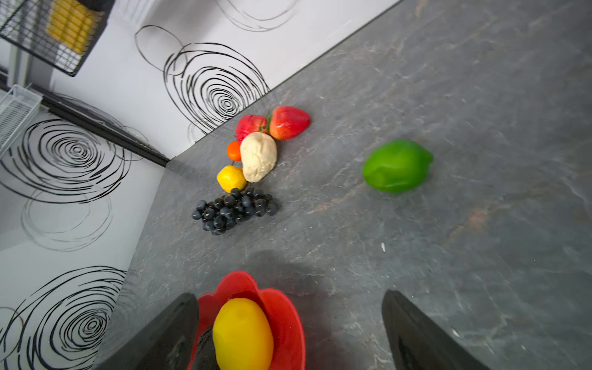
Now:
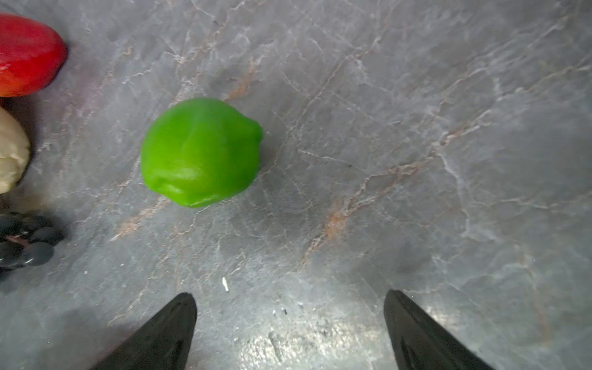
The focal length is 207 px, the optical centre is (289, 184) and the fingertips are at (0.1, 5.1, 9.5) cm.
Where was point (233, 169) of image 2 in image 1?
[417, 170]
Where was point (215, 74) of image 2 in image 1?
[397, 136]
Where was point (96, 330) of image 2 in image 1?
[281, 264]
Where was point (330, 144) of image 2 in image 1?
[476, 173]
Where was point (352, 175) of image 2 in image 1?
[493, 191]
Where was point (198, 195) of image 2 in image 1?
[393, 180]
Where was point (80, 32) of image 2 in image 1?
[319, 116]
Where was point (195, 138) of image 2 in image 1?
[405, 152]
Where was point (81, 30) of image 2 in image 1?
[320, 115]
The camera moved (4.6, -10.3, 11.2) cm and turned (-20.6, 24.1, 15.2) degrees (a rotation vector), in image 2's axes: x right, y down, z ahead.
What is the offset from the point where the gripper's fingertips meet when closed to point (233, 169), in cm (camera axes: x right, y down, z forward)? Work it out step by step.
Match in image 1: (417, 170)
Lens distortion: small
Corrected for the turn = (417, 170) rotated by (20.6, -24.1, -15.2) degrees = (307, 76)
Shift in y = 76 - 169 = -93 px
Pixels from centre = 76 - 184 = -108 px
Depth = (focal length · move down - pixels from centre · move ahead) / shift = (207 · (-10.3) - (-108) · 11.2) / (-93) = (-2132.1 - (-1209.6)) / (-93) = -922.5 / (-93) = 9.9 cm
Right of the camera = (x - centre x) · depth / focal length = (233 - 289) · 9.9 / 207 = -2.7 cm
Down from the camera = (y - centre y) · depth / focal length = (169 - 184) · 9.9 / 207 = -0.7 cm
From the fingertips = (right, down, depth) - fingertips = (-2.7, -0.7, 9.9) - (0.1, 5.1, 9.5) = (-2.8, -5.8, 0.4) cm
Would closing now pinch that exact spot? no
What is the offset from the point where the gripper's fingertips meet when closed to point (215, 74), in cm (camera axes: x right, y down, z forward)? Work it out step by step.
Match in image 1: (397, 136)
Lens distortion: small
Corrected for the turn = (397, 136) rotated by (20.6, -24.1, -15.2) degrees = (284, 39)
Shift in x = 284 - 215 = 69 px
Pixels from centre = 284 - 289 = -5 px
Depth = (focal length · move right - pixels from centre · move ahead) / shift = (207 · 4.6 - (-5) · 11.2) / 69 = (952.2 - (-56)) / 69 = 1008.2 / 69 = 14.6 cm
Right of the camera ≈ -5.3 cm
Down from the camera ≈ -7.2 cm
From the fingertips = (right, down, depth) - fingertips = (-5.3, -7.2, 14.6) - (0.1, 5.1, 9.5) = (-5.4, -12.3, 5.1) cm
Would closing now pinch that exact spot? no
